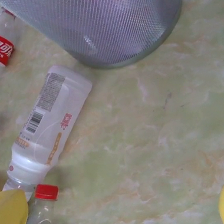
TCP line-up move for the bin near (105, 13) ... 0.6 in to the left / 2.4 in up
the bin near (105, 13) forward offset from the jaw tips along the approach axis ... 7.2 in
